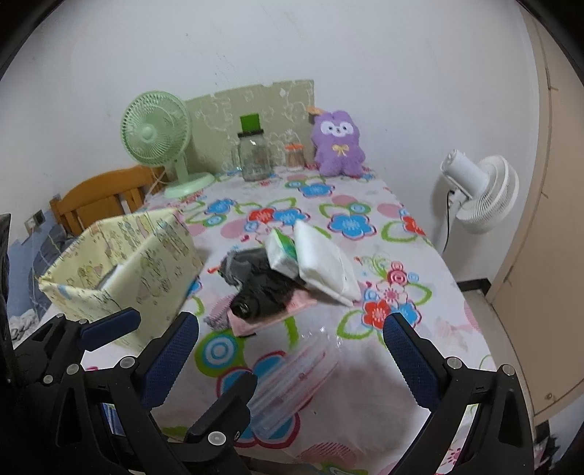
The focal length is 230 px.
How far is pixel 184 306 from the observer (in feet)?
0.826

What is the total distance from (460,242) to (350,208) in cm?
81.1

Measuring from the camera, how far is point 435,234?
0.824 metres

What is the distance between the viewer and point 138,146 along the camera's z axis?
44.8cm

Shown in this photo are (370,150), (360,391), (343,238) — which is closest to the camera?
(360,391)

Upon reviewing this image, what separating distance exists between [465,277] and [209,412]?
4.443ft

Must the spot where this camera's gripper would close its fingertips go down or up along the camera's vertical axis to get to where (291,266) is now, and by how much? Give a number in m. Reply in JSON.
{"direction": "up", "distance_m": 0.020}

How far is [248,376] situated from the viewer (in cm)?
10.3

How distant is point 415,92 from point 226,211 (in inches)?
27.47

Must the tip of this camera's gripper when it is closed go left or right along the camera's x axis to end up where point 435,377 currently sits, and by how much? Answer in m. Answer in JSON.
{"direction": "right", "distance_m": 0.051}

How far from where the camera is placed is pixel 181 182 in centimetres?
62.2

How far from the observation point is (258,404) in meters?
0.143

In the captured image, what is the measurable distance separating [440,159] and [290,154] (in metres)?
0.550

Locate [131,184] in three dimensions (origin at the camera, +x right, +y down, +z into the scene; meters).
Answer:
(-0.634, -0.264, 0.711)

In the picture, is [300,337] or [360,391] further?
[300,337]

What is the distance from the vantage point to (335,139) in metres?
0.540

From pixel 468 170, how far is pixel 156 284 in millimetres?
776

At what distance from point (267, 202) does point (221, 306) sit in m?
0.277

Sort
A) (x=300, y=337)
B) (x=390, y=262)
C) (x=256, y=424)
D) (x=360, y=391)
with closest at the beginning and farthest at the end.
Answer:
(x=256, y=424)
(x=360, y=391)
(x=300, y=337)
(x=390, y=262)

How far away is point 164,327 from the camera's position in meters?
0.212

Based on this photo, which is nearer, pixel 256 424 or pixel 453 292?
pixel 256 424

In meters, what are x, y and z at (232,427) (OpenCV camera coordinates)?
(-0.025, 0.077, 0.073)

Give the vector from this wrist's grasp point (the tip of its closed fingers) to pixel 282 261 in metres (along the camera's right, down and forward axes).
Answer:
(-0.008, -0.026, 0.088)

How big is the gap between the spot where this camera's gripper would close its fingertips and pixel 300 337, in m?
0.094

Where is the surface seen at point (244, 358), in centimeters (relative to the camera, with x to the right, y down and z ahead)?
(-4.3, 10.3, 19.4)

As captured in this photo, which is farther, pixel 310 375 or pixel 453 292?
pixel 453 292

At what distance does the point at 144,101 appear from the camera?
0.384 metres
